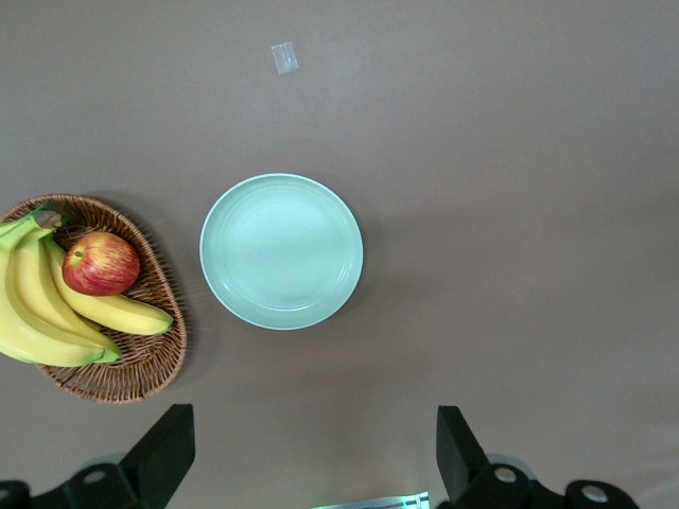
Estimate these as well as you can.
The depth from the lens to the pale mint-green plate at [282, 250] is 51.7 cm.
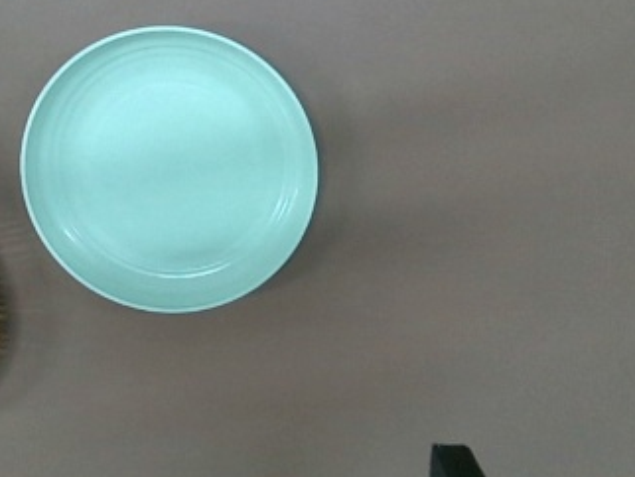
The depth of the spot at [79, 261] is 51.7 cm.
